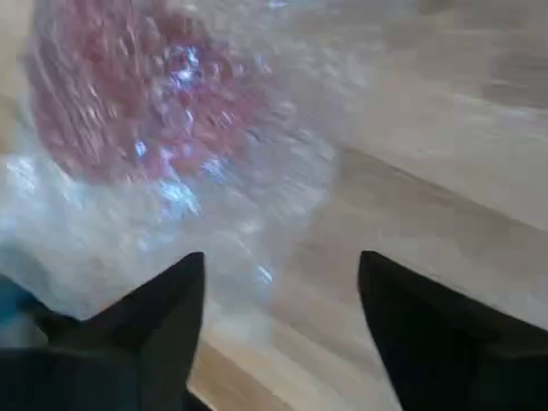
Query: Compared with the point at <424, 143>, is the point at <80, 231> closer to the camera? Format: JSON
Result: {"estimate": false}
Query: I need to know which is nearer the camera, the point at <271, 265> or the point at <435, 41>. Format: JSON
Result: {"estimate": "point at <435, 41>"}
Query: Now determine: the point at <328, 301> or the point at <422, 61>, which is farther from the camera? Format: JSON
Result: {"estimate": "point at <328, 301>"}
